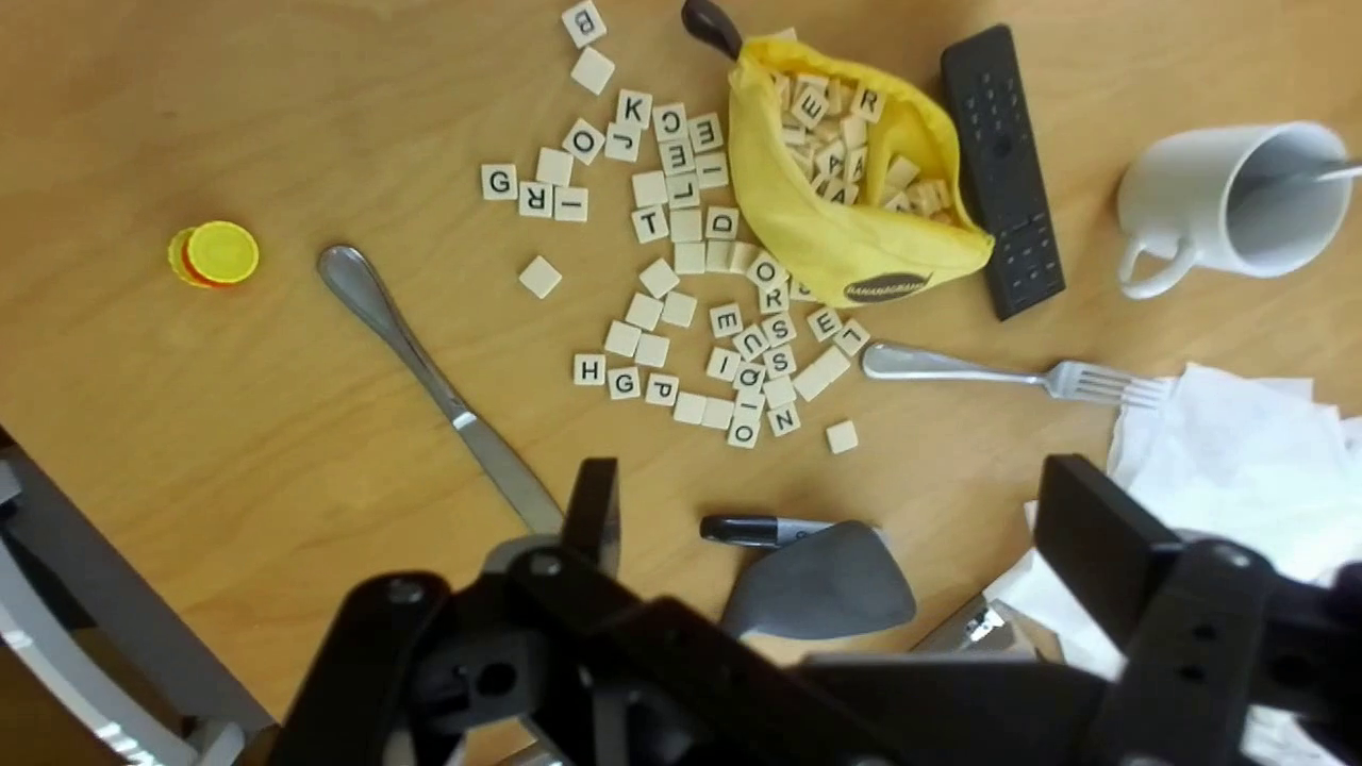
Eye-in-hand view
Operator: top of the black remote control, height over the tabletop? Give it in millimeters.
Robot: 22
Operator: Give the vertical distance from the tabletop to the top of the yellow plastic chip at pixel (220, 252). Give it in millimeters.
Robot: 18
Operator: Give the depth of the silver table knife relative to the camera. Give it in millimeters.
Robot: 438
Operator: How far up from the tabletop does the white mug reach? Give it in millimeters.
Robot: 110
